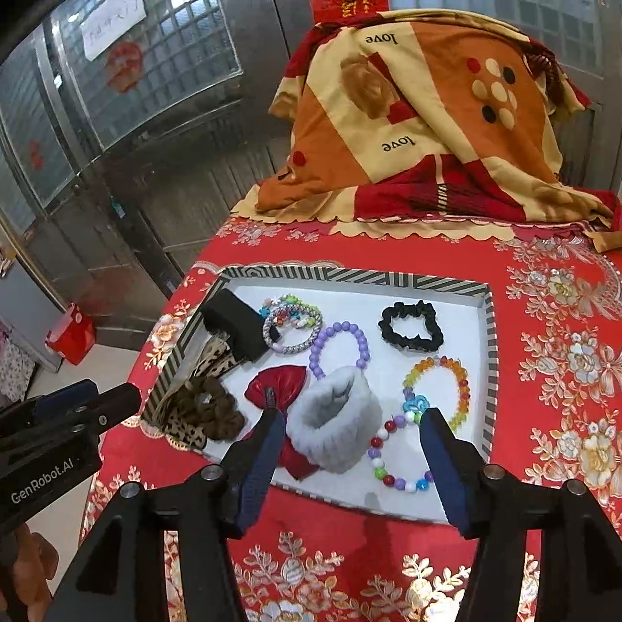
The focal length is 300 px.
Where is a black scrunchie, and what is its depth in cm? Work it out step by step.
Position in the image: (422, 309)
Opposite edges: (380, 329), (438, 325)
Size in the image = √((438 − 380)² + (329 − 325)²) = 58 px
True size ≈ 5.9 cm
Distance = focal length × true size / size in the image = 300 × 5.9 / 58 = 30.5 cm
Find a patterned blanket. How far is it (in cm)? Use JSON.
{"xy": [417, 113], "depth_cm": 39.2}
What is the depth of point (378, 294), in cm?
33.6
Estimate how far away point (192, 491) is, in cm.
6.8
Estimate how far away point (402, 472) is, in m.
0.223
